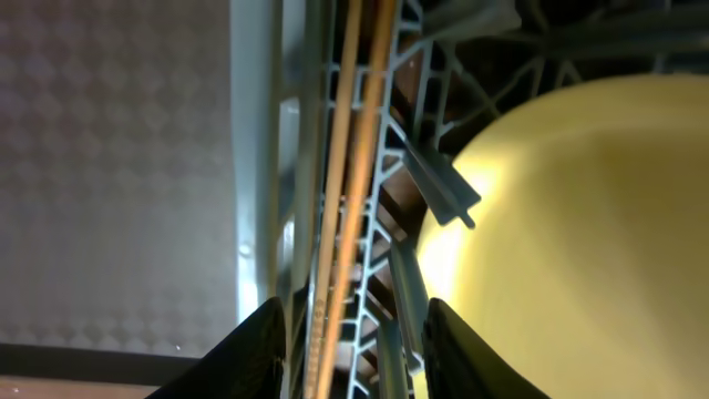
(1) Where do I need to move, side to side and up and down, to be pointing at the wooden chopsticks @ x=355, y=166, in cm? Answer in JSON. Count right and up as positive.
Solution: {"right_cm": 0.1, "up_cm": 1.2}
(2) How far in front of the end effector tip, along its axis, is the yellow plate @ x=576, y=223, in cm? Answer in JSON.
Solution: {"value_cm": 9.1}
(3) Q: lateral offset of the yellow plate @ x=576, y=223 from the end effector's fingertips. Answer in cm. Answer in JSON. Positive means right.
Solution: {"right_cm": 11.6}
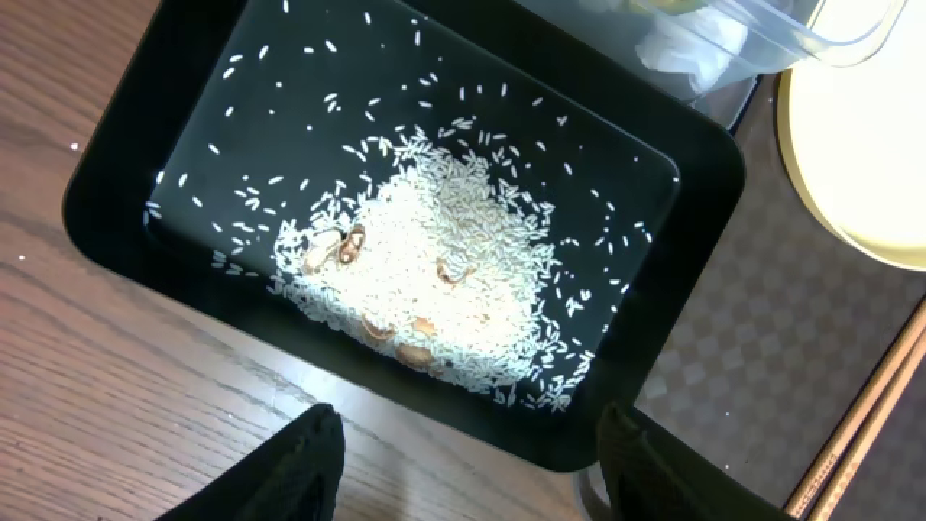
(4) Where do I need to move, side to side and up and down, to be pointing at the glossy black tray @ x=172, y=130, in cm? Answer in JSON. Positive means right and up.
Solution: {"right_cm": -14.5, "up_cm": 2.9}
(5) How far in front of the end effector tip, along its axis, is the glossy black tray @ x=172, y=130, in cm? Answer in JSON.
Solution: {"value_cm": 16.4}
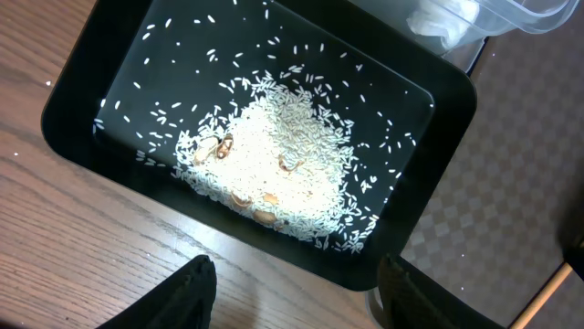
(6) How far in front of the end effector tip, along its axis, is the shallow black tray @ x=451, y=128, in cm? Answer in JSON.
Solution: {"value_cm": 15.7}
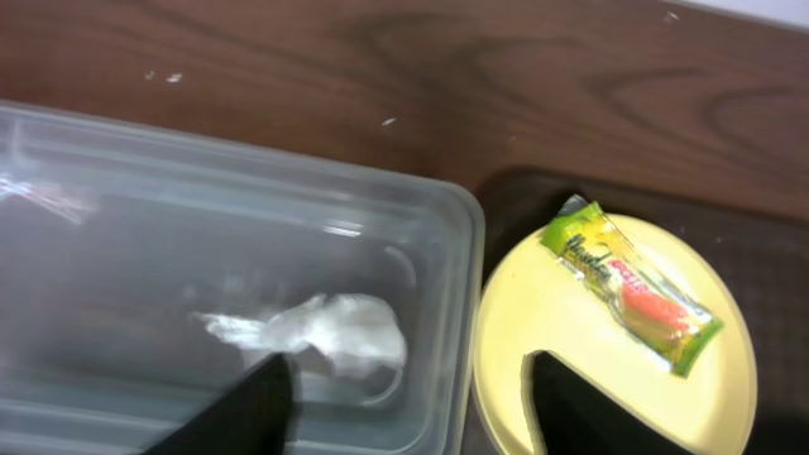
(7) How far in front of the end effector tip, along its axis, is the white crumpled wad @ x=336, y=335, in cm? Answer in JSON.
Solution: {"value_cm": 13.2}
